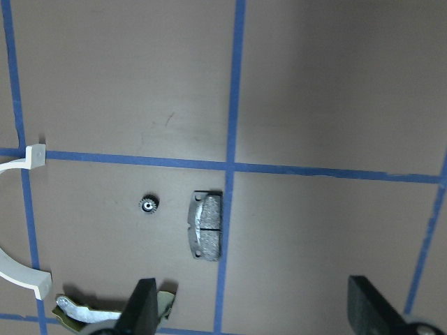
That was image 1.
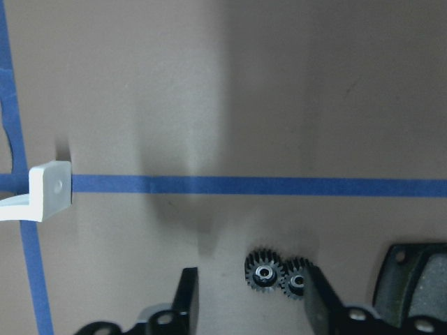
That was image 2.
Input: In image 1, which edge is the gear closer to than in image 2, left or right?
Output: left
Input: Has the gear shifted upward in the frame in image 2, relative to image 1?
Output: no
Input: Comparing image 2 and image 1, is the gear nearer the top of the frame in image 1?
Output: yes
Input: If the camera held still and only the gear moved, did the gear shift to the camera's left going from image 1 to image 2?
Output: no
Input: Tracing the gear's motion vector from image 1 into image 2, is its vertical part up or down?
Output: down
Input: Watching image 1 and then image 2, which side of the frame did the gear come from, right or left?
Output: left
